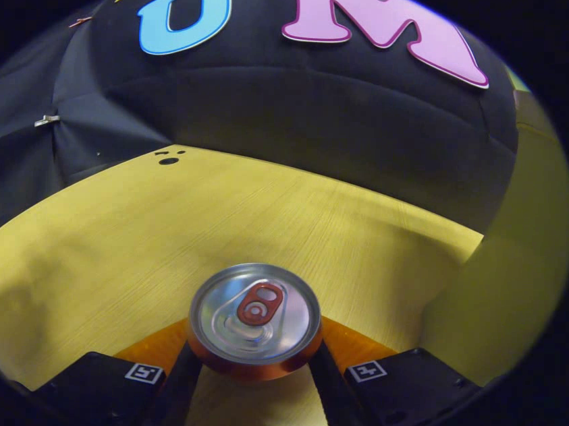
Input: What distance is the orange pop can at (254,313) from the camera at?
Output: about 3.5 in
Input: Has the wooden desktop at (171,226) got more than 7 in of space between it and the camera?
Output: yes
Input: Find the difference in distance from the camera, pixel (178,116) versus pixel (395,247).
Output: about 6.8 in
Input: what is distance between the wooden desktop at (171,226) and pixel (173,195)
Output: about 3.7 in
